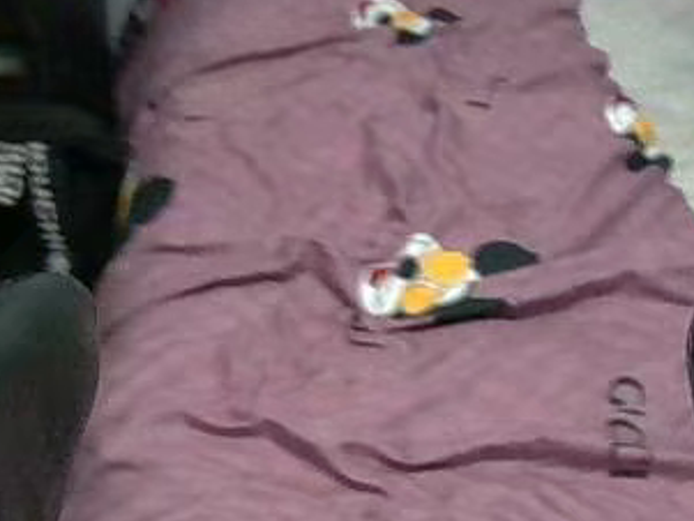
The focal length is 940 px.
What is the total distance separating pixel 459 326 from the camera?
667 mm

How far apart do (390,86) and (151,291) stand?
0.377 meters

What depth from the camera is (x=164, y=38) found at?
3.553ft

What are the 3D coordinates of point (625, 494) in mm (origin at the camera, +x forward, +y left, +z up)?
(540, -161, -135)

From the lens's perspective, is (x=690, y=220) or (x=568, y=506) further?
(x=690, y=220)

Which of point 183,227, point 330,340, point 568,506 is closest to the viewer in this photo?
point 568,506

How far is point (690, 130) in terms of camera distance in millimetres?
981

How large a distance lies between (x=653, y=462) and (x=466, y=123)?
43.2cm

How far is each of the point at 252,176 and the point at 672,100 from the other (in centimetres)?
50.7

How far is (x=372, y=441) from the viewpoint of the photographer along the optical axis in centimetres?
56.7

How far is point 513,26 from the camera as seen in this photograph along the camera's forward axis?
110.3 centimetres

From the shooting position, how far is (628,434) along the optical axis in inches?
22.25

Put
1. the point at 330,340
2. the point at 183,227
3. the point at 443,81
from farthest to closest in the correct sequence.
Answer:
the point at 443,81 > the point at 183,227 > the point at 330,340

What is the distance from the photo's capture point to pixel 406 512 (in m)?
0.526

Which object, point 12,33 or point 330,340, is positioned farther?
point 12,33

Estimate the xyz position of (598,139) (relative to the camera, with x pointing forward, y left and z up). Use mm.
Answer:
(880, -235, 113)

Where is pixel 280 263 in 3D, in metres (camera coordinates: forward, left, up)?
(0.716, 0.051, -0.003)

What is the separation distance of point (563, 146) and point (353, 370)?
0.356m

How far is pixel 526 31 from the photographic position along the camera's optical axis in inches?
42.97

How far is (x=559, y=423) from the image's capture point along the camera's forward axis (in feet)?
1.893

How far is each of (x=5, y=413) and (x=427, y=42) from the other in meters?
1.028

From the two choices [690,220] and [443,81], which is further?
[443,81]

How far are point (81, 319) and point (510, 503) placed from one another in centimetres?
46.6
